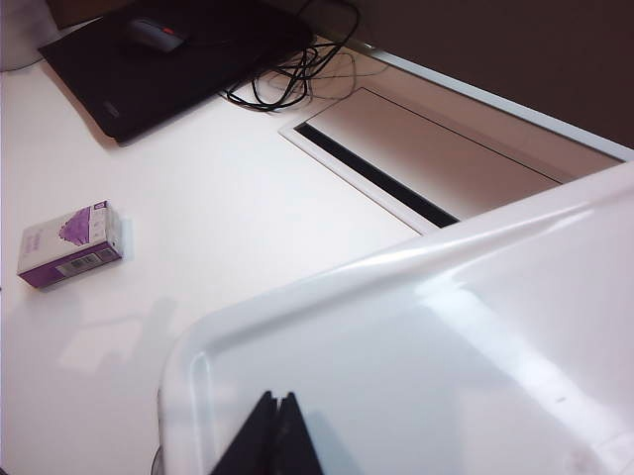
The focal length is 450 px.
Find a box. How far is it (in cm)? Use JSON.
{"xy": [70, 245], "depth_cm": 35.4}
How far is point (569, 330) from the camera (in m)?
0.213
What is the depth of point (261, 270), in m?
0.343
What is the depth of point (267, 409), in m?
0.091
